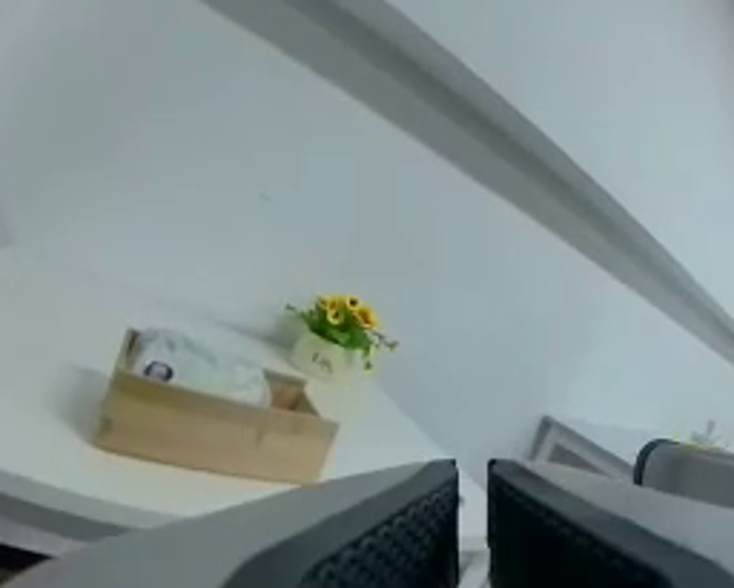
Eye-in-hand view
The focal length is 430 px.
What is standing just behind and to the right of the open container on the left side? A pot of yellow flowers
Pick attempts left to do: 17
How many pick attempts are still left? There are 17 pick attempts left.
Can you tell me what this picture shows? A tilted view past two dark gripper fingers shows a white surface holding an open wooden box with a white package inside and a pot of yellow flowers by a pale wall.
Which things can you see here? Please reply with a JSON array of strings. ["wooden box", "white package", "potted yellow flowers", "white surface", "pale wall", "gripper fingers", "grey object with a dark rim"]
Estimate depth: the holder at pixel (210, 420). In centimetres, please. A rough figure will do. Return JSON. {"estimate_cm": 41}
